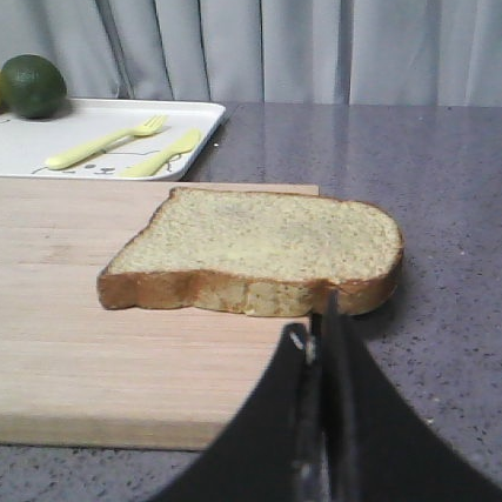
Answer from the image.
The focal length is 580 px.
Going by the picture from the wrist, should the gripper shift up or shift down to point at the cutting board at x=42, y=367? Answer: down
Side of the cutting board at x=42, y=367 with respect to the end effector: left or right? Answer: left
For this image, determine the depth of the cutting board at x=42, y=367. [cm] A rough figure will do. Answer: 24 cm
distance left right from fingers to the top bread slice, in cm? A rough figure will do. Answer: 3 cm left
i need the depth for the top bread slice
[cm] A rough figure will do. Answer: 29 cm
